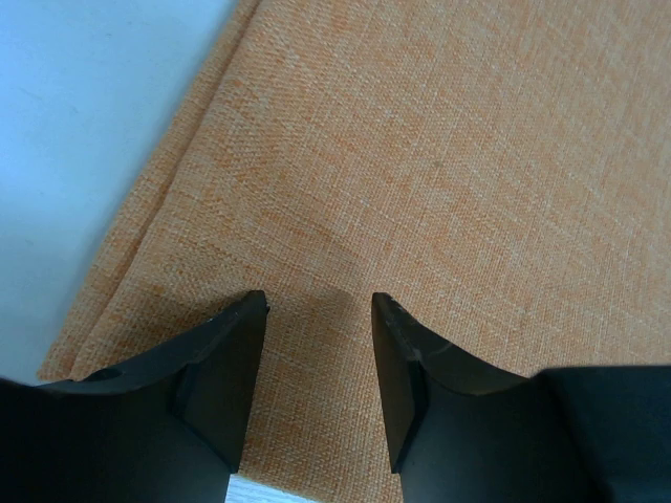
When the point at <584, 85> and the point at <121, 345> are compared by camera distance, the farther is the point at <584, 85>.
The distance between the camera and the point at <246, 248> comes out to 14 centimetres.
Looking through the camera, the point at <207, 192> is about 13 centimetres away.
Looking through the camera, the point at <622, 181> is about 22 centimetres away.
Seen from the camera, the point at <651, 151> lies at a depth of 23 centimetres.
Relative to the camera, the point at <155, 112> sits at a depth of 14 centimetres.
